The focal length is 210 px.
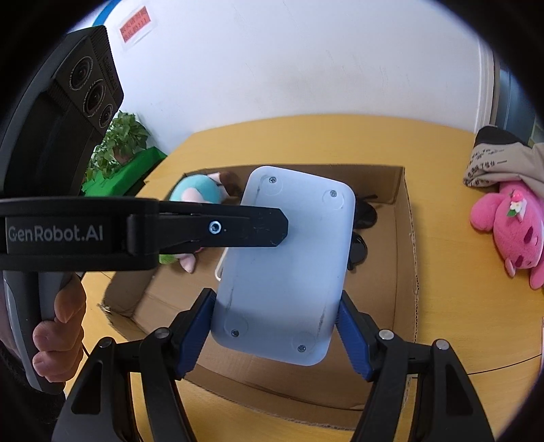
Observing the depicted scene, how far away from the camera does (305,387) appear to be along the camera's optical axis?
0.201 metres

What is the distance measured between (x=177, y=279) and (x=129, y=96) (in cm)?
117.2

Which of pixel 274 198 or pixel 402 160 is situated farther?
pixel 402 160

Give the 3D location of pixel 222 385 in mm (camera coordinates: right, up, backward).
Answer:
(-59, -173, -193)

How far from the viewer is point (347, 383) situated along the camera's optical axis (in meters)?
0.191

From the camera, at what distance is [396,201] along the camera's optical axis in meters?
0.321

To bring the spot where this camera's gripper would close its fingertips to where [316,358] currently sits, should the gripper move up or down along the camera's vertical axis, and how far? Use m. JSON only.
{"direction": "down", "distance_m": 0.029}

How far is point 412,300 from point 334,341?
110mm

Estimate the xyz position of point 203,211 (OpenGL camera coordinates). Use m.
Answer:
(-0.027, 0.009, -0.079)

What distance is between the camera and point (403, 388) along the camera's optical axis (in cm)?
4.3

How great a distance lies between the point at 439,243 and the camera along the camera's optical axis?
27.0 centimetres

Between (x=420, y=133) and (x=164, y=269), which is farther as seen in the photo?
(x=420, y=133)

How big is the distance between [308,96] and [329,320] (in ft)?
2.634

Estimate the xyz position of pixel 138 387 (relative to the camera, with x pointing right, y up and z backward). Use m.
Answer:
(-0.231, -0.258, -0.228)

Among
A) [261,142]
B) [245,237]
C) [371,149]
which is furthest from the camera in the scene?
[261,142]

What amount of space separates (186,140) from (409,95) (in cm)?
99.1

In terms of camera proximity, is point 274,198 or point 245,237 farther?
point 274,198

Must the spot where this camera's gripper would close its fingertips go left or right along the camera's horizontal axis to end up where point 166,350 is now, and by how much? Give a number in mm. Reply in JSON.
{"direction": "left", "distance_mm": 43}

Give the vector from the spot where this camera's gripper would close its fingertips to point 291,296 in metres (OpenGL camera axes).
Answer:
(0.008, 0.005, 0.026)

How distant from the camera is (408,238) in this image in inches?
8.74

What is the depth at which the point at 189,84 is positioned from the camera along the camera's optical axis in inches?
27.69

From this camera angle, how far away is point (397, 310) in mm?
222

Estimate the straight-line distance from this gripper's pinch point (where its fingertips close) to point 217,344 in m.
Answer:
0.194

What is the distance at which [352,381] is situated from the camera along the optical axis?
19.1cm

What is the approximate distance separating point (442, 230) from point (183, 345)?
15.75 inches

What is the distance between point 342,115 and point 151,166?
109.2 cm

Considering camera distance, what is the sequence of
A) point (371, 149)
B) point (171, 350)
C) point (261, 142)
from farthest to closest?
point (261, 142), point (371, 149), point (171, 350)
